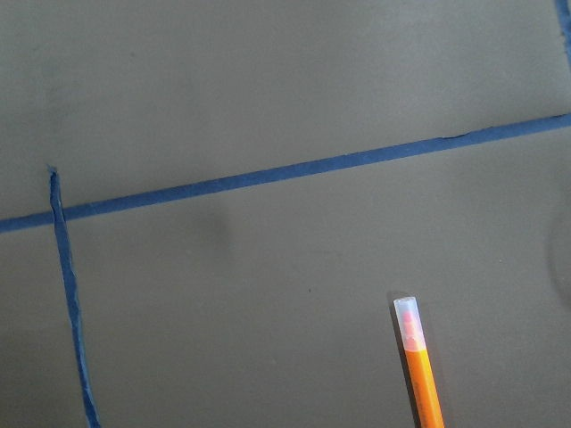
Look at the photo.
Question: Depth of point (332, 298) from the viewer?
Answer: 30.8 cm

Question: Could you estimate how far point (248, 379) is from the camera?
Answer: 30.8 cm

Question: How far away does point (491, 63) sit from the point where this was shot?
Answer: 30.8 cm

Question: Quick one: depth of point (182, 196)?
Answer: 31.3 cm

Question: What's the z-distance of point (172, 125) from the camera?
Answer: 31.4 cm

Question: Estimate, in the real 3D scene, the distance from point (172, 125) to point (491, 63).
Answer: 24.3 cm

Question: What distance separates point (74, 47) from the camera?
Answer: 31.7 cm

